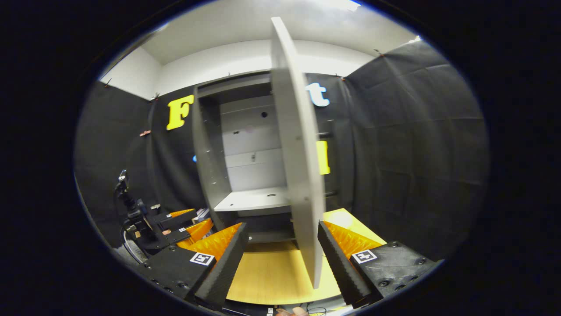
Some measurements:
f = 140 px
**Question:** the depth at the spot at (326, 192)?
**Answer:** 41.9 in

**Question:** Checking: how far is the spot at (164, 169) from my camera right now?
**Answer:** 31.0 in

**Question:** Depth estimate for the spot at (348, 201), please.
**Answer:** 42.1 in

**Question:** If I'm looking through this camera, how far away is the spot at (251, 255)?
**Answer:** 20.8 in

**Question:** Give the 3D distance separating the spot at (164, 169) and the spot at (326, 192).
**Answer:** 51.2 in

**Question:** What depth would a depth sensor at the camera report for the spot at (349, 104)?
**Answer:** 41.5 in

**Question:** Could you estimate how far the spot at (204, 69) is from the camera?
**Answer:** 35.0 in

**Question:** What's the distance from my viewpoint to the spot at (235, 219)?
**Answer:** 28.8 in

